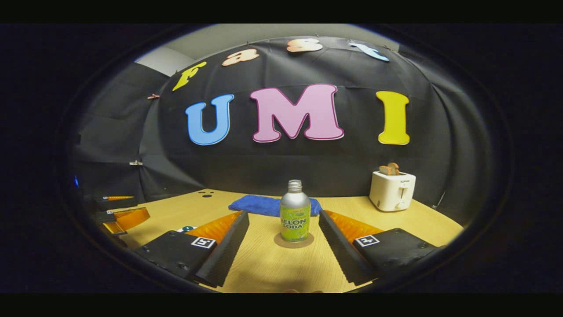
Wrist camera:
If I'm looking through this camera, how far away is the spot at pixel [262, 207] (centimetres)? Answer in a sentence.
Along the camera's viewing axis, the spot at pixel [262, 207] is 49.9 centimetres out.
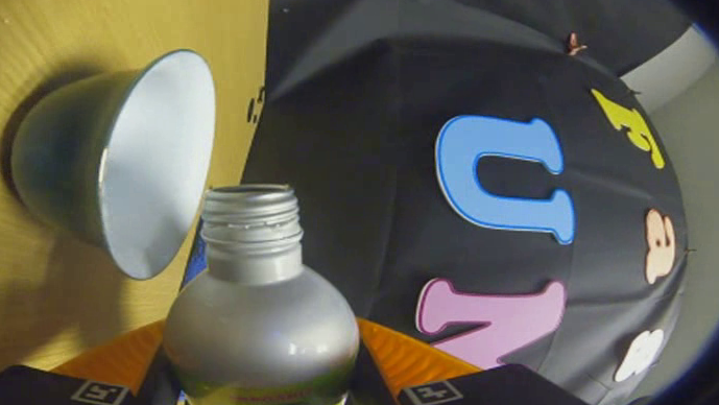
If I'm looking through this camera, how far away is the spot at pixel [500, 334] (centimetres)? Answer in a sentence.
Along the camera's viewing axis, the spot at pixel [500, 334] is 50.4 centimetres out.
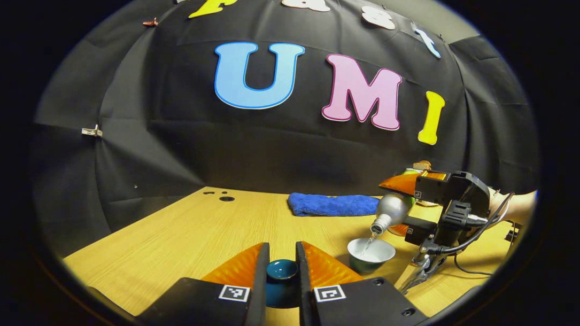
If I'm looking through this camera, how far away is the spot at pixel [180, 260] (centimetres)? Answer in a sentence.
Along the camera's viewing axis, the spot at pixel [180, 260] is 17.8 centimetres out.
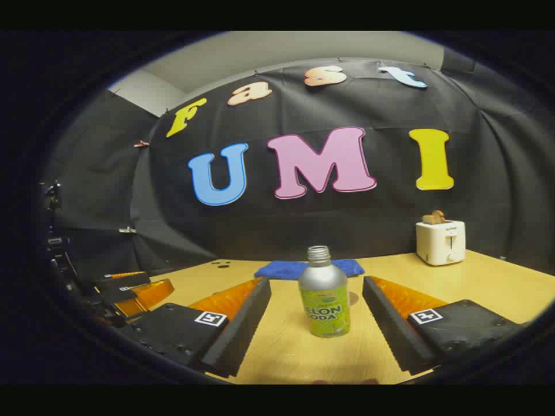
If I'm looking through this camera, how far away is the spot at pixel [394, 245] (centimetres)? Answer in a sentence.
Along the camera's viewing axis, the spot at pixel [394, 245] is 60.0 centimetres out.
